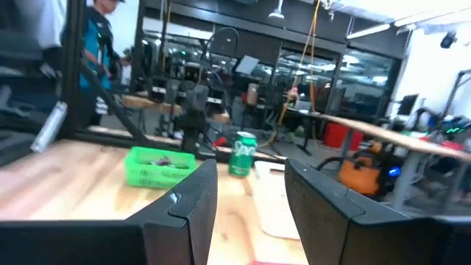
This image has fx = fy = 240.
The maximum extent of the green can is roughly 12.6 centimeters.
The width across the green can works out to 5.9 centimeters.
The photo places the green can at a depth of 65.9 centimeters.
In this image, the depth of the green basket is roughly 51.1 centimeters.
